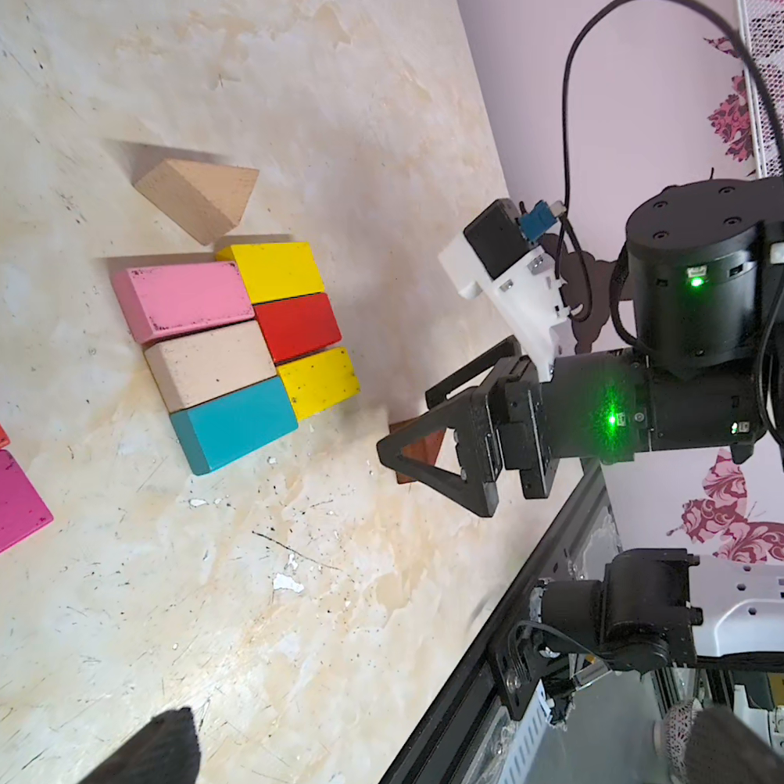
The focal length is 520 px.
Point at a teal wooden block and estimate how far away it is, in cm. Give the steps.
Location: (230, 427)
Opposite edges: (182, 446), (291, 405)
Span in pixels = √((291 − 182)² + (446 − 405)²) = 116 px
Physical span ≈ 6.1 cm
Depth = focal length × physical span / span in pixels = 520 × 6.1 / 116 = 27.3 cm
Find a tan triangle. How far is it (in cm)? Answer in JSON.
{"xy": [198, 192], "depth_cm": 24.9}
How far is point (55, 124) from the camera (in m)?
0.23
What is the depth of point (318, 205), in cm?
36.2
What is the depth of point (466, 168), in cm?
57.9
